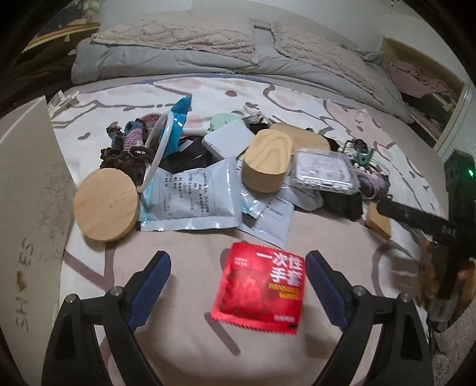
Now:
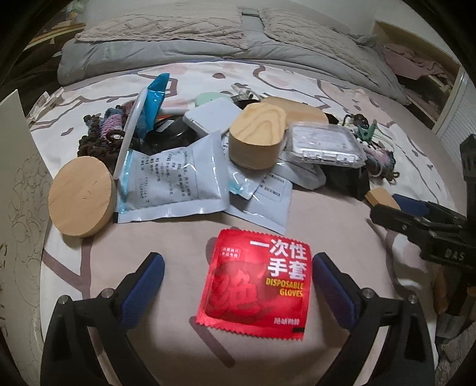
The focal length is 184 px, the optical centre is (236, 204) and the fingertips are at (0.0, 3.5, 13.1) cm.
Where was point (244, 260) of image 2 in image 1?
[252, 268]
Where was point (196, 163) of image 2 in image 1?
[214, 184]
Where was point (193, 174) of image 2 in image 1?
[212, 194]
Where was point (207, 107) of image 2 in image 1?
[223, 131]
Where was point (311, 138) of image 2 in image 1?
[312, 167]
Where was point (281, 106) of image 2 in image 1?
[288, 133]
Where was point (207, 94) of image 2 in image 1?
[221, 115]
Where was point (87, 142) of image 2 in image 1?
[112, 154]
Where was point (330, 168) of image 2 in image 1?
[327, 193]
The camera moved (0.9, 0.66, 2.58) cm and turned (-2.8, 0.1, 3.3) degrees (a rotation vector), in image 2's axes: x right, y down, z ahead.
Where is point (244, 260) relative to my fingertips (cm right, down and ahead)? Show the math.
Match in image 1: (252, 268)
Lens distortion: small
Without the rotation = (252, 268) rotated by (2.8, -0.1, -3.3) degrees = (255, 257)
Shift in x = 255 - 244 = 11 px
Pixels from centre = 255 - 236 = 19 px
Depth = (focal length * move right - pixels from centre * move ahead) / shift = (184 * 0.9 - 19 * 2.58) / 11 = (165.6 - 49.02) / 11 = 116.58 / 11 = 10.6 cm
Right of the camera ~ 0.5 cm
Down from the camera ~ 3.4 cm
Offset = (right, down, depth) - fingertips = (0.5, 3.4, 10.6) - (0.0, 3.5, 13.1) = (0.5, -0.1, -2.5) cm
Between the fingers? yes
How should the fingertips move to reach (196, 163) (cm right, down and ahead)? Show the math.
Match in image 1: (214, 184)
Lens distortion: too large to triangulate
Estimated depth ~ 12.6 cm
Right of the camera ~ -2.9 cm
Down from the camera ~ -2.9 cm
Offset = (right, down, depth) - fingertips = (-2.9, -2.9, 12.6) - (0.0, 3.5, 13.1) = (-2.9, -6.4, -0.5) cm
Between the fingers? no
